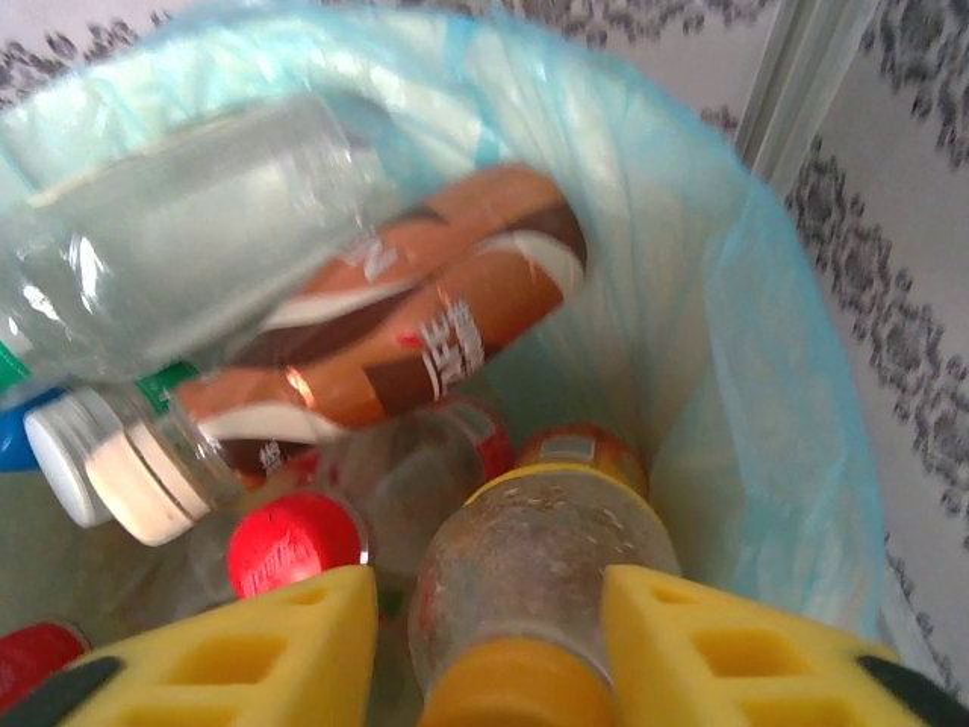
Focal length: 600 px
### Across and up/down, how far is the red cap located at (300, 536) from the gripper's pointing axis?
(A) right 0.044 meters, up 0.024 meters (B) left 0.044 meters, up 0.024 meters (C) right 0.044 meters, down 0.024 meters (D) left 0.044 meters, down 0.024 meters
D

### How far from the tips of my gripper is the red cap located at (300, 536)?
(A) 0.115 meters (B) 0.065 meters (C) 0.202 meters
B

